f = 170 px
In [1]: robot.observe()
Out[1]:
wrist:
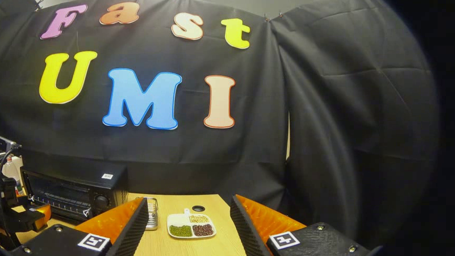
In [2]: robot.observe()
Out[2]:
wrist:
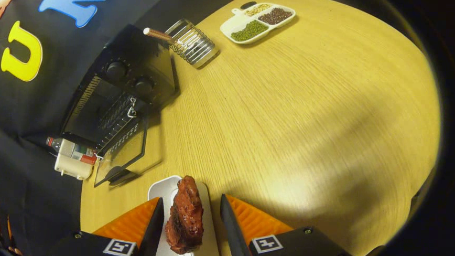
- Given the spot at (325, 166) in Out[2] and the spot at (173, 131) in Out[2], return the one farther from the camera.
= spot at (173, 131) in Out[2]
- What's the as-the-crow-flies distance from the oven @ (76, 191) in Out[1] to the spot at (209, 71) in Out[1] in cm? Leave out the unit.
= 76.7
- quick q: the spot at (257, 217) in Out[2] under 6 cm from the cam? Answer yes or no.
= no
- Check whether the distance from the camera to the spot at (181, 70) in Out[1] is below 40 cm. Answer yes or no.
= no
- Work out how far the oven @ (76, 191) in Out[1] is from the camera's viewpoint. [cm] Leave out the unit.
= 26.6
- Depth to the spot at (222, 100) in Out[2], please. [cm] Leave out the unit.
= 24.9
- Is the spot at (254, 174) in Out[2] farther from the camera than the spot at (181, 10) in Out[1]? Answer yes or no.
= no
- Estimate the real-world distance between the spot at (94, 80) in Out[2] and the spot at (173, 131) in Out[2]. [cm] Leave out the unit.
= 18.9
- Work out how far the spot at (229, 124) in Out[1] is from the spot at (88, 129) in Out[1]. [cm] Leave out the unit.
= 64.6
